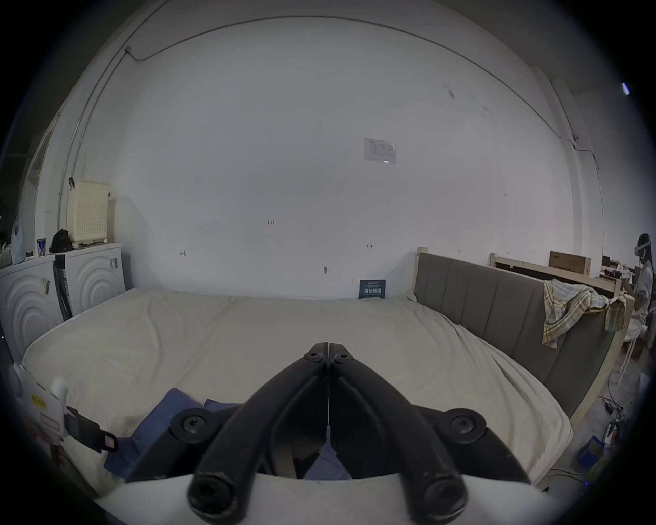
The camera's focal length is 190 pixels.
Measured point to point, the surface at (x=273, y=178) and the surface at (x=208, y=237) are 556 millimetres apart.
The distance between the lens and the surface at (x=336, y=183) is 1122 millimetres.
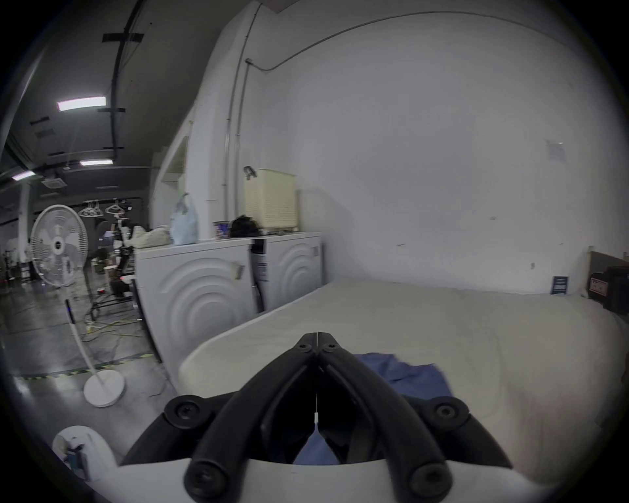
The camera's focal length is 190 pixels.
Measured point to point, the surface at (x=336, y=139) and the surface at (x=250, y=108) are 1243 millimetres apart.
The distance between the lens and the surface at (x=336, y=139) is 1293 millimetres.
